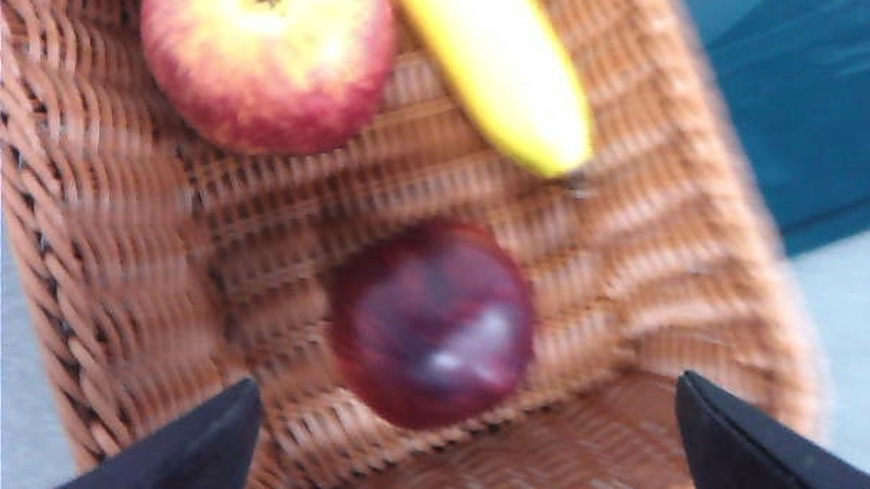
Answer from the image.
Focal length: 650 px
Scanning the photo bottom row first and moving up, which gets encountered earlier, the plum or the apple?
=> The plum.
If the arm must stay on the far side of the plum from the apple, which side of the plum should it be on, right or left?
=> Right.
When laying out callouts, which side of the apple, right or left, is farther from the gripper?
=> Left.
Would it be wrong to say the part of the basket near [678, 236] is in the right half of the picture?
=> No.
